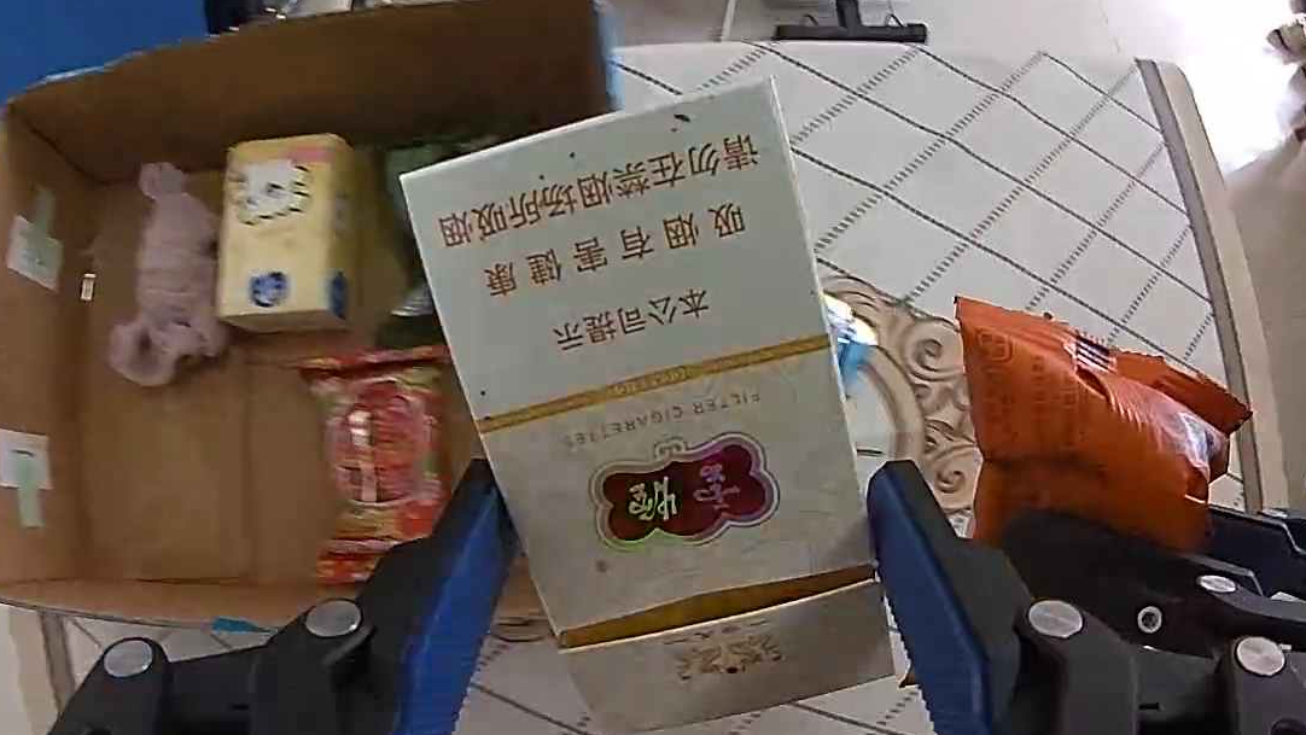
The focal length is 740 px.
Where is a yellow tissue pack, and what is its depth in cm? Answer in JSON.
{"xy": [286, 231], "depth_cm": 33.9}
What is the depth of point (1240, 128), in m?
1.448
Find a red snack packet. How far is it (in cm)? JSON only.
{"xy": [383, 460], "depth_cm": 32.8}
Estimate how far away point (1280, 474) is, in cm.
42.8
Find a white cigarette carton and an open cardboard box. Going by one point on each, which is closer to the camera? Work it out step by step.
White cigarette carton: pixel (648, 375), depth ≈ 10.4 cm
Open cardboard box: pixel (81, 424), depth ≈ 31.2 cm
Comparison: 10.4 < 31.2
Closer to the camera: white cigarette carton
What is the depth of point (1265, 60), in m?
1.544
